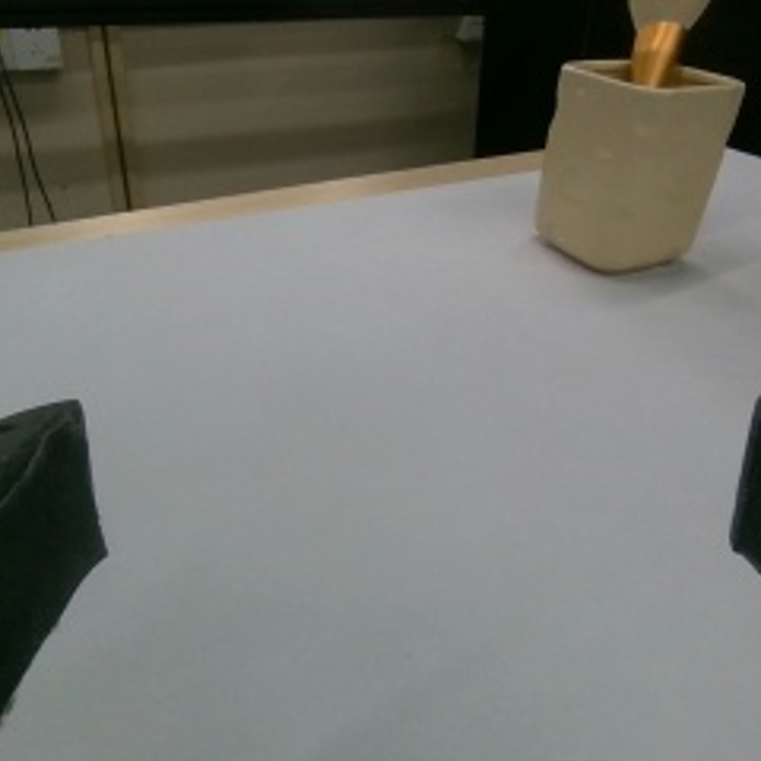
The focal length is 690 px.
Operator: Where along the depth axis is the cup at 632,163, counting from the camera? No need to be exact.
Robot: 38cm
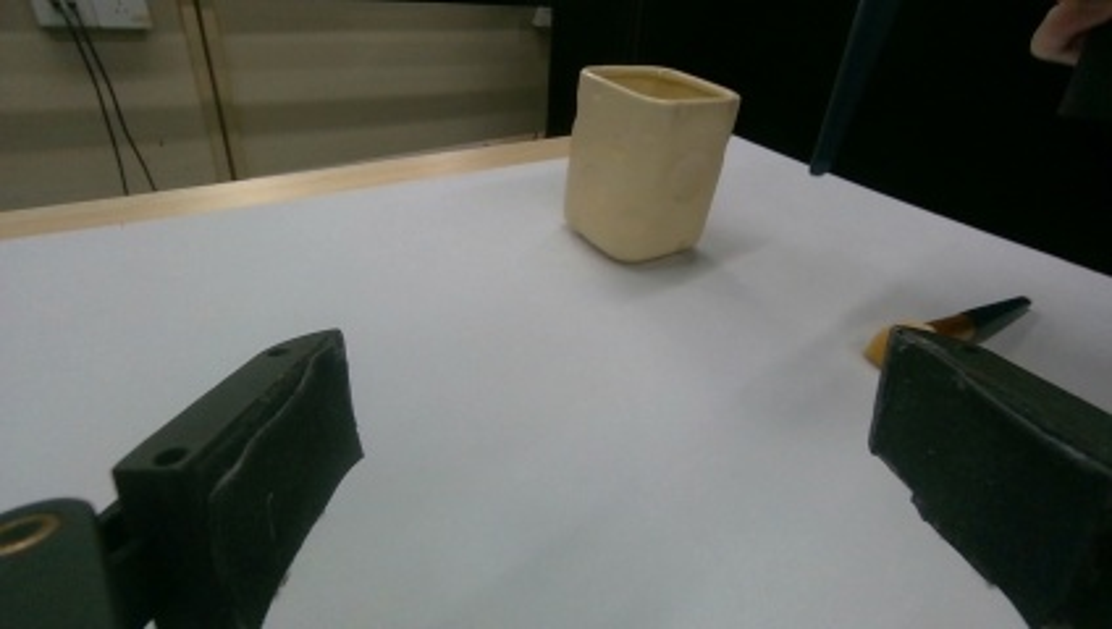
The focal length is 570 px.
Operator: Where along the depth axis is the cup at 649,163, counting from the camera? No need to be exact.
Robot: 33cm
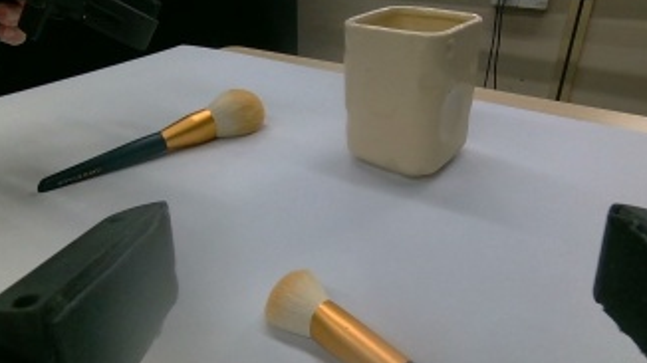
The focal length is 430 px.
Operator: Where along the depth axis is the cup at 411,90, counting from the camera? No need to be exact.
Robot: 29cm
